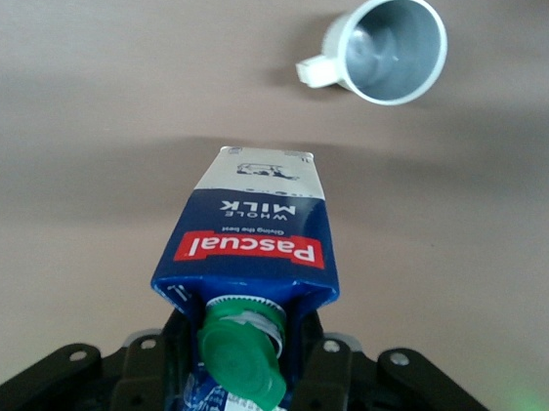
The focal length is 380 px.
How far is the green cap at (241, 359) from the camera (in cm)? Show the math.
Real span ~ 3.3 cm
Edges: (239, 298), (243, 397)
Span in the image = sqrt((243 - 239)**2 + (397 - 298)**2) = 99 px
Depth = focal length * real span / span in the image = 380 * 3.3 / 99 = 12.7 cm
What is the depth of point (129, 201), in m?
0.420
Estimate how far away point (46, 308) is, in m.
0.460
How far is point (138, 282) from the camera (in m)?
0.455
